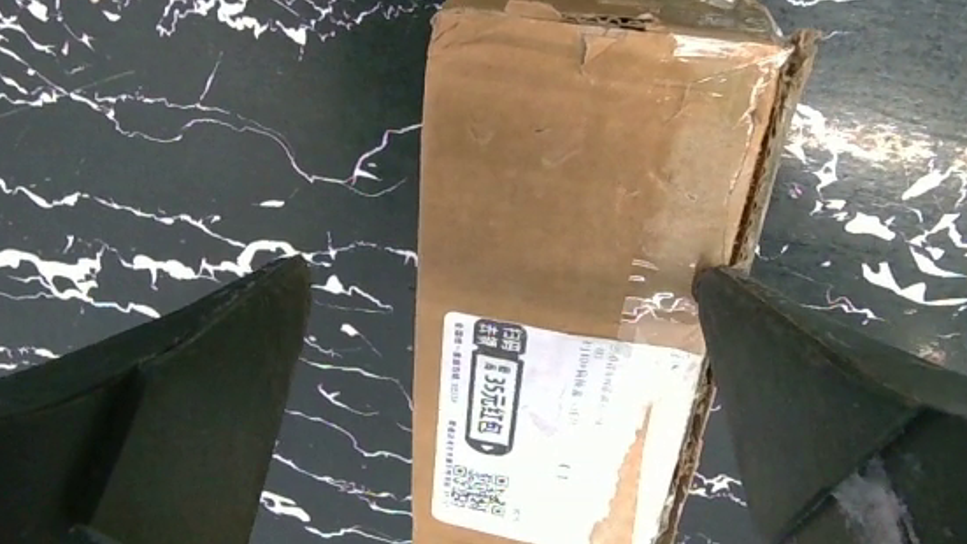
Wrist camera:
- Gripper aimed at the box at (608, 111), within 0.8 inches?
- No.
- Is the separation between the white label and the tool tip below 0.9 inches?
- No.
